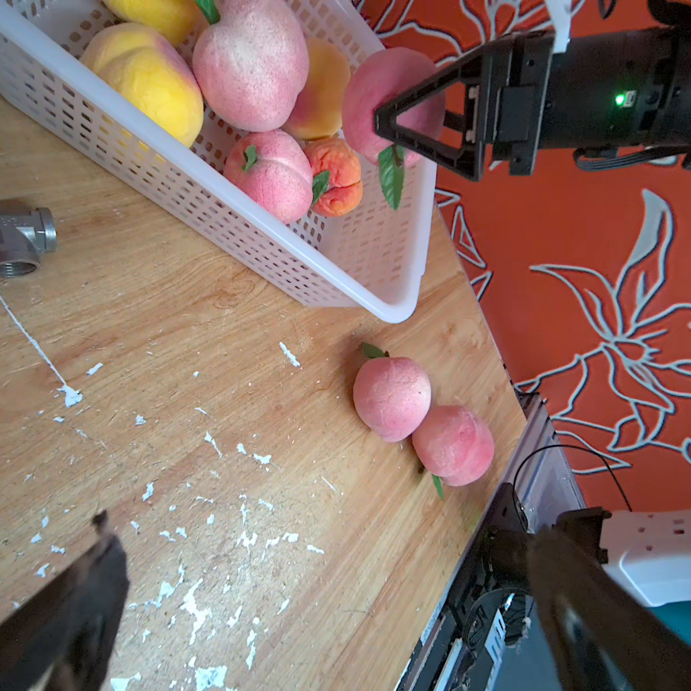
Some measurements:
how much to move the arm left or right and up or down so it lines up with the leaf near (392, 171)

right 2.3 inches / up 2.3 inches

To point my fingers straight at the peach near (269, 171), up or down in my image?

up

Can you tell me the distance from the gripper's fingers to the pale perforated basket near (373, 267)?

about 11.4 inches

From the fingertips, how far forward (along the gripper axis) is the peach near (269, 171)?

about 9.9 inches

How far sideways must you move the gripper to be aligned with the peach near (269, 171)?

left 1.4 inches

